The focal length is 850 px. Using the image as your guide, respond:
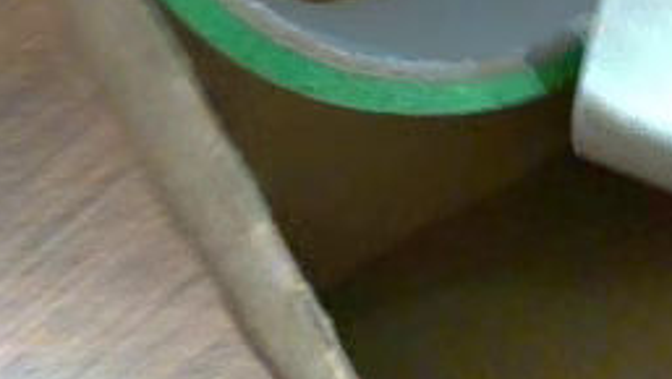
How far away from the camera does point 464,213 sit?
0.17m

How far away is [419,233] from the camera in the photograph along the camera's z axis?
166mm

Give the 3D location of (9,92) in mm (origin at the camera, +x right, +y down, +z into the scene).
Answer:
(-55, -16, 140)

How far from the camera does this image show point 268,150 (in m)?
0.15

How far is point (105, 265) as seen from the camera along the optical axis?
0.16m

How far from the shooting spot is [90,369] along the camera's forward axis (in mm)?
163

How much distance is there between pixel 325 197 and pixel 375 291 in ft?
0.07

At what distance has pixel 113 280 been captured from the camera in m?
0.16

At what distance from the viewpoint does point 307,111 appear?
154 mm

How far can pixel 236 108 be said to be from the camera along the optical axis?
0.15m

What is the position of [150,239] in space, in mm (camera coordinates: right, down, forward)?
(-35, 9, 156)

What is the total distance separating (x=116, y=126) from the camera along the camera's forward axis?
0.15 metres

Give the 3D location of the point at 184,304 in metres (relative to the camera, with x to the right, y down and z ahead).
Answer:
(-0.029, 0.022, 0.163)
